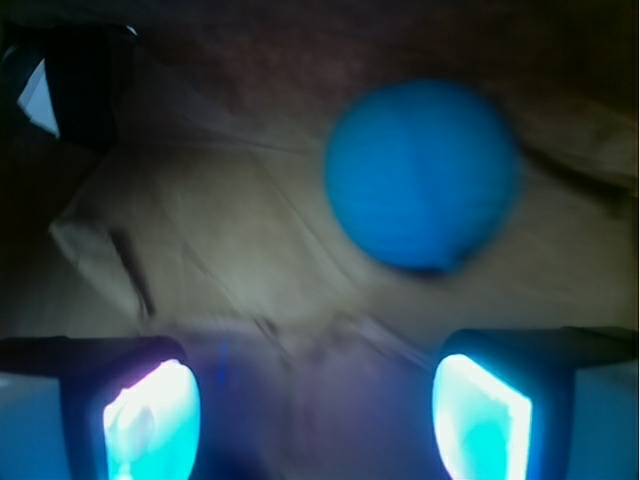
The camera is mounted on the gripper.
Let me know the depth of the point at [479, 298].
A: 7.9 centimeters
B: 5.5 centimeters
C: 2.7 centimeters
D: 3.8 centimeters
A
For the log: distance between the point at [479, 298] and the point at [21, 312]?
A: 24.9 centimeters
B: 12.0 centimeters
B
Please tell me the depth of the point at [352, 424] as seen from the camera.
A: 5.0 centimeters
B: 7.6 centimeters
B
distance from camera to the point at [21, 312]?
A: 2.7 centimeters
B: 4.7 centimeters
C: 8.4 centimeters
C
